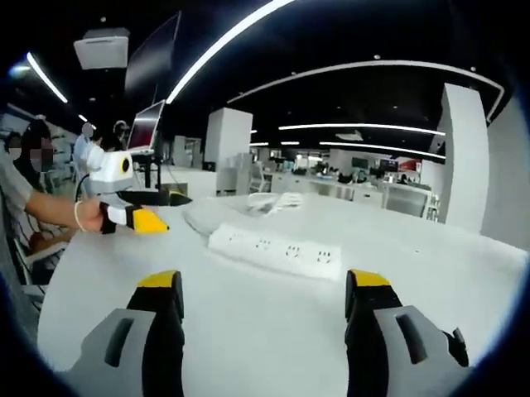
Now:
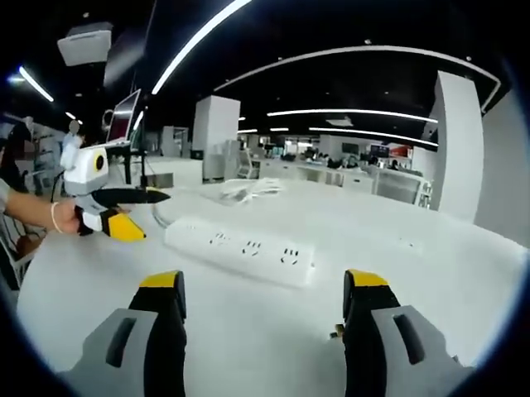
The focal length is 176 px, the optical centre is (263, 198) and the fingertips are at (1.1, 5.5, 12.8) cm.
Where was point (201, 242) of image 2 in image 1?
[246, 247]
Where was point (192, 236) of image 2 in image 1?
[235, 242]
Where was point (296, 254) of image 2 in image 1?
[329, 255]
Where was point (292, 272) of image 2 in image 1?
[326, 269]
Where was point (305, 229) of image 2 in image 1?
[328, 236]
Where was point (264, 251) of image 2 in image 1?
[302, 254]
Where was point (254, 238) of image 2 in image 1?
[292, 244]
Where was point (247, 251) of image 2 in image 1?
[289, 254]
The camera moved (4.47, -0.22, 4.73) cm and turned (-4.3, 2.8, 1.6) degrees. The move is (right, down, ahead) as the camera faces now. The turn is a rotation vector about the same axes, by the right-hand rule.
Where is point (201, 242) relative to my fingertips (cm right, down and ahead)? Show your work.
Same point in image 1: (246, 247)
Lens distortion: too large to triangulate
Estimated depth ≈ 21.2 cm
Right of the camera ≈ -8.0 cm
Down from the camera ≈ 5.8 cm
From the fingertips = (right, down, depth) − fingertips = (-8.0, 5.8, 21.2) − (1.1, 5.5, 12.8) = (-9.1, 0.3, 8.4) cm
If I closed now, would that point be between the fingertips? no
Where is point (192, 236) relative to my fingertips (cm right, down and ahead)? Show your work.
Same point in image 1: (235, 242)
Lens distortion: too large to triangulate
Estimated depth ≈ 22.3 cm
Right of the camera ≈ -9.8 cm
Down from the camera ≈ 5.3 cm
From the fingertips = (right, down, depth) − fingertips = (-9.8, 5.3, 22.3) − (1.1, 5.5, 12.8) = (-10.9, -0.2, 9.5) cm
If I closed now, would that point be between the fingertips? no
